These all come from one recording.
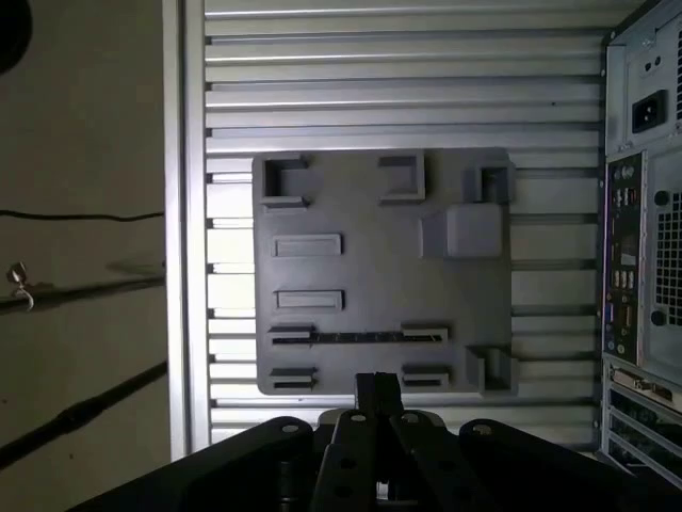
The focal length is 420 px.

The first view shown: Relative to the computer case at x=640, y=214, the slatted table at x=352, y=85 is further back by 5.7 cm.
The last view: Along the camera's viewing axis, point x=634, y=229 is 31.0 cm out.
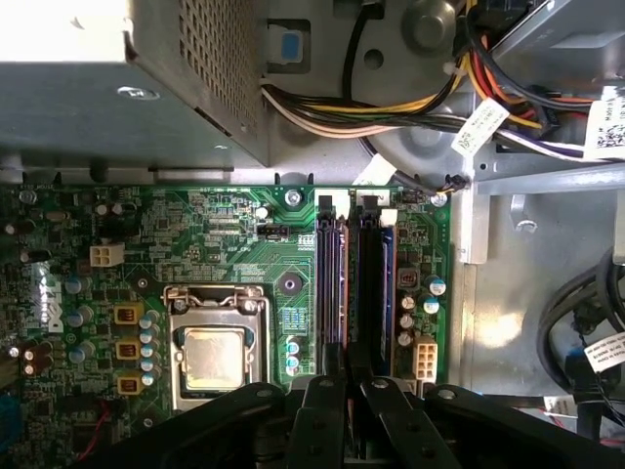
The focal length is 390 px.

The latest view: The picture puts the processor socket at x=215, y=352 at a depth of 19.4 cm.
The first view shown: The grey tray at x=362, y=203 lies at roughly 35.6 cm from the camera.
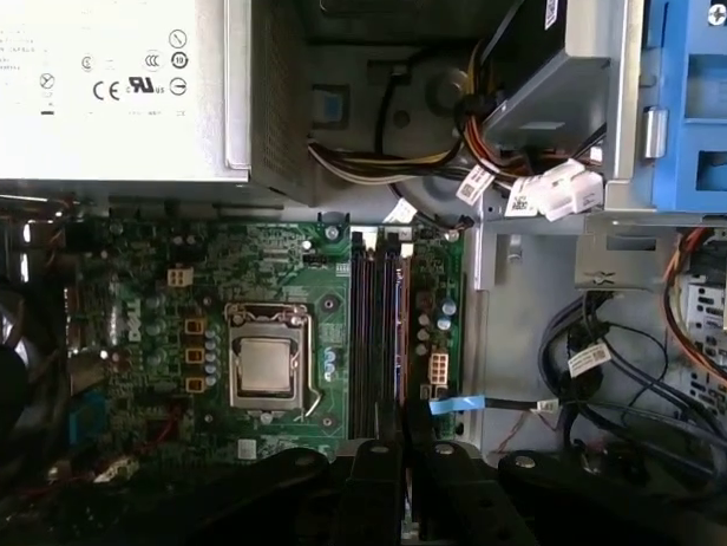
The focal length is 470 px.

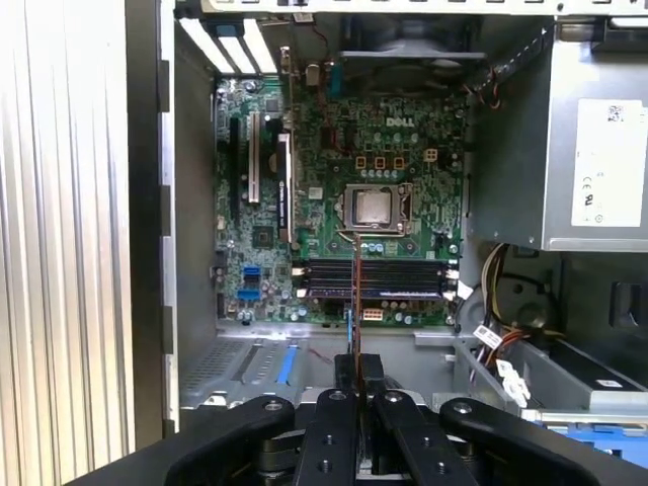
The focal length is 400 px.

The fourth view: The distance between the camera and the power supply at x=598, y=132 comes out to 24.7 cm.
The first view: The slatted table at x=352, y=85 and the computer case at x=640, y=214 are 24.6 cm apart.
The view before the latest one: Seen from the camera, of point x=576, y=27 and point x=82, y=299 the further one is point x=82, y=299.
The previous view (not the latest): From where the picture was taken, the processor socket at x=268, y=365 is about 28.5 cm away.
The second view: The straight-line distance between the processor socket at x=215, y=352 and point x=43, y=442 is 10.8 cm.
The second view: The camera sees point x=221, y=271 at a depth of 19.4 cm.
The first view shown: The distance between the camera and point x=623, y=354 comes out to 31.9 cm.
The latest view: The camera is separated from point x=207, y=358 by 35.6 cm.
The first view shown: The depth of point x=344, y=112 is 36.1 cm.
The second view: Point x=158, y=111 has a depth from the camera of 7.5 cm.
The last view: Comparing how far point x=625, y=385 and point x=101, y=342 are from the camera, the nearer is point x=625, y=385.
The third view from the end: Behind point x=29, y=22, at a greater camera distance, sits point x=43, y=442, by 15.5 cm.
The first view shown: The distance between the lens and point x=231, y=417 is 37.1 cm.
